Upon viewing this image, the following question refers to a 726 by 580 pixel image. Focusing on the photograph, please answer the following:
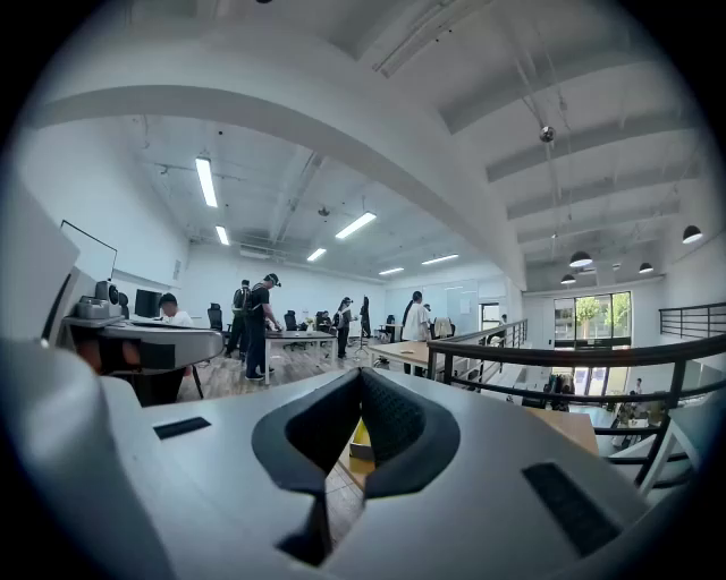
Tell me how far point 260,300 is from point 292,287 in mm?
3453

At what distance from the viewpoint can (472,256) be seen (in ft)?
16.436

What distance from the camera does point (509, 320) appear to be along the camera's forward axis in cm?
396.8

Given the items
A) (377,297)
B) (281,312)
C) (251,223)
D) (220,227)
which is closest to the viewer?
(220,227)

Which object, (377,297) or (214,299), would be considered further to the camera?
(377,297)

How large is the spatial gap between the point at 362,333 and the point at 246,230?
4510 millimetres

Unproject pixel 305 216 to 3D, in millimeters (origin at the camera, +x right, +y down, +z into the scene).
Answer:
(-1532, -1813, 4116)

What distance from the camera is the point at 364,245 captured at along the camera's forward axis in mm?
5897

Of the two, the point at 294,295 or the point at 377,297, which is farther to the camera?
the point at 377,297

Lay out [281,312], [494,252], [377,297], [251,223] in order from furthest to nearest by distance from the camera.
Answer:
[377,297], [281,312], [251,223], [494,252]

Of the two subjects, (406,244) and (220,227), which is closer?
(220,227)

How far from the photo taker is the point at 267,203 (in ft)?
10.644

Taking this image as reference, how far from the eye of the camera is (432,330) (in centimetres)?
329.9

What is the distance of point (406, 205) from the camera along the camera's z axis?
3.616 m

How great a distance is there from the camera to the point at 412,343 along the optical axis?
2432mm

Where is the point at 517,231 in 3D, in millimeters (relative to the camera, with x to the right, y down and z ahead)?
(4323, -1571, 3782)

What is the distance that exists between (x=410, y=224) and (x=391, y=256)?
2.296 m

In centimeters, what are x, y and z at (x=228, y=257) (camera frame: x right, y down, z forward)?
(-449.3, -96.6, 473.7)

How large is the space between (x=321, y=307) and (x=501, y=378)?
5522 mm

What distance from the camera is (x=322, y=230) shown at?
4.844 m

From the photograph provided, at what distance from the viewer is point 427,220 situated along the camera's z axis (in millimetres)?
4121

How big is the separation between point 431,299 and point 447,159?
4684 mm

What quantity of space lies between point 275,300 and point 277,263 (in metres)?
1.292
